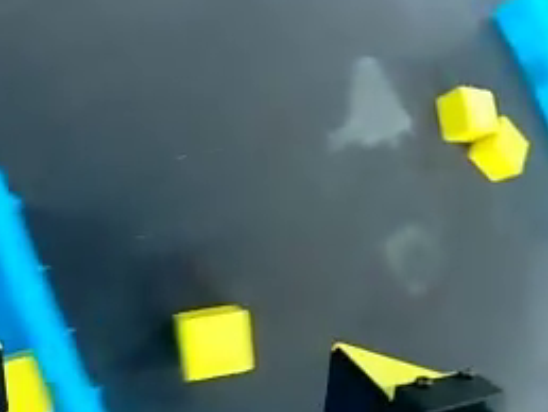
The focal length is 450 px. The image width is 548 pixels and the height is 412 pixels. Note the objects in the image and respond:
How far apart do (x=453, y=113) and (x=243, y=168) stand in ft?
0.51

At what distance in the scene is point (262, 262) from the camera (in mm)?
245

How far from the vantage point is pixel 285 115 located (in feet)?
0.86

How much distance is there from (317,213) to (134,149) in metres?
0.11

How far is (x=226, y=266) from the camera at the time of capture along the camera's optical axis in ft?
0.78

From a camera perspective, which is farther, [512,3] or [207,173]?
[512,3]

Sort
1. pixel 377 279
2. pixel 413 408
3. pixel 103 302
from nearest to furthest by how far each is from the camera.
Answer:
pixel 413 408 < pixel 103 302 < pixel 377 279

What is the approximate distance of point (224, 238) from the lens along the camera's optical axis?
23.9 centimetres

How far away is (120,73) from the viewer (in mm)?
232

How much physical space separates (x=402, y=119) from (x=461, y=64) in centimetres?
8.9

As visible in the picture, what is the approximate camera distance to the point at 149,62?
23.9 cm

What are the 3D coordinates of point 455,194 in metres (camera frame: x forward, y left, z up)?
(0.300, -0.130, 0.007)

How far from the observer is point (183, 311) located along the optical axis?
0.23 meters

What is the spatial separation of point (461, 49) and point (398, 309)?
0.21 meters

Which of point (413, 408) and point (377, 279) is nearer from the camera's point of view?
point (413, 408)

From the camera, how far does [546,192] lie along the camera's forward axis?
0.34 meters

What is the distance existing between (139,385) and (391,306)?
0.514ft

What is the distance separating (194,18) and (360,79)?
0.11 m

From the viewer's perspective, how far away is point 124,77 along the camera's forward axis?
0.23 m

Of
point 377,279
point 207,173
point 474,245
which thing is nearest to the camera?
point 207,173

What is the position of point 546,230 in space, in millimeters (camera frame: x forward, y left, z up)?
(336, -240, -23)

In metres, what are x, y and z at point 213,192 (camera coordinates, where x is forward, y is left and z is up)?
(0.241, 0.033, 0.007)
